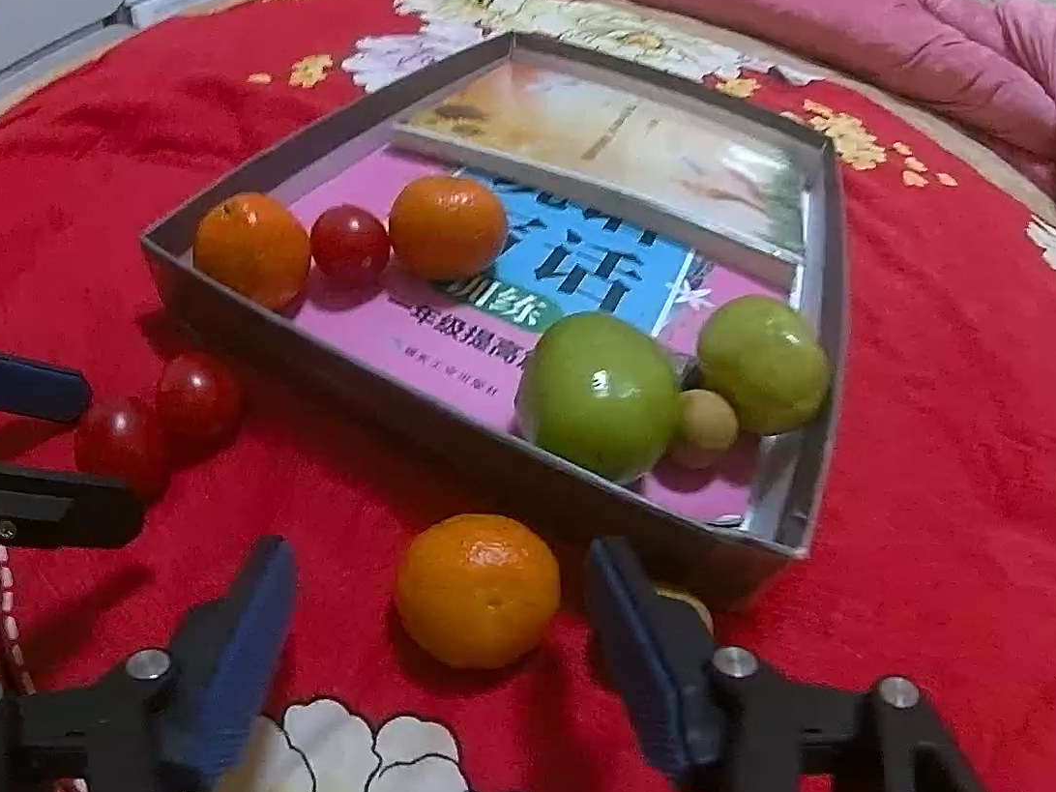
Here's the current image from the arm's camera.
> Planning a pinch grasp: is the orange seen at column 475, row 581 narrower than the 2 cm finger gap? Write 1 for yes and 0 for no.
0
> What's the z-distance of the orange seen at column 475, row 581 from the camera? Tell me briefly.
Roughly 12.6 cm from the viewpoint.
